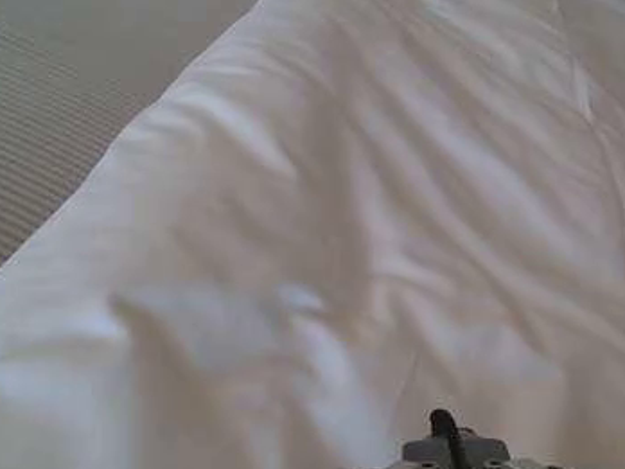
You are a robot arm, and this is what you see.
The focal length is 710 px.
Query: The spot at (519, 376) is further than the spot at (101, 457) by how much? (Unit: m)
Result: about 0.088 meters
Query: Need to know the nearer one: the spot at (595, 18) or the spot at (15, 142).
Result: the spot at (15, 142)
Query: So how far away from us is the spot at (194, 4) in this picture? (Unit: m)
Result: about 0.976 meters
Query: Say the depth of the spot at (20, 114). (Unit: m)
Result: about 0.646 meters
